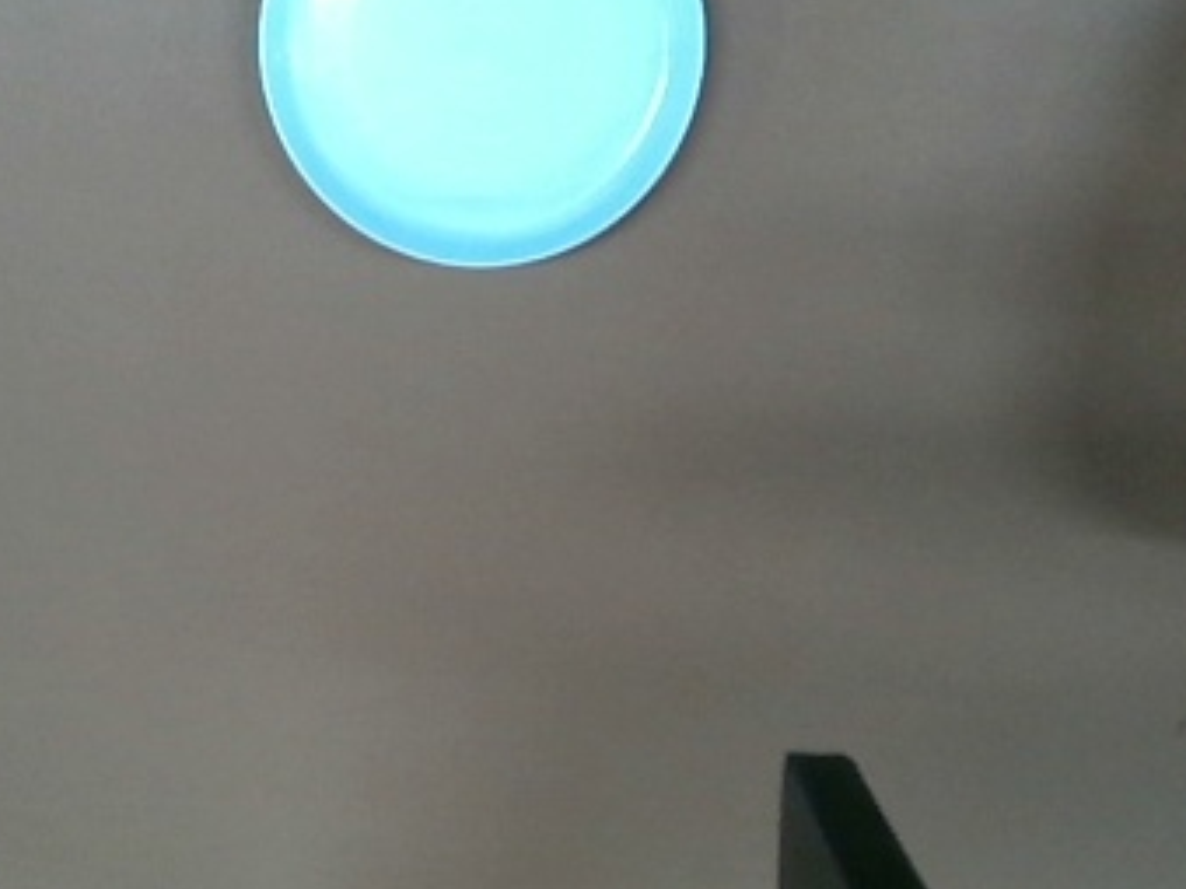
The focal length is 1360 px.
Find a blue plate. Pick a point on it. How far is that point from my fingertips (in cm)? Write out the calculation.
Where the fingertips would meet: pixel (380, 828), depth: about 16.4 cm
Blue plate: pixel (481, 12), depth: about 57.2 cm
Forward = object depth - fingertip depth = 57.2 - 16.4 = 40.8 cm
Right of the fingertips: about 1.7 cm
Down from the fingertips: about -19.0 cm
Straight-line distance = sqrt(forward^2 + right^2 + down^2) = sqrt(40.8^2 + 1.7^2 + (-19.0)^2) = 45.0 cm
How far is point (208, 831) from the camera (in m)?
0.660
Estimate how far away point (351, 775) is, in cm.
65.0
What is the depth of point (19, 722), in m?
0.654
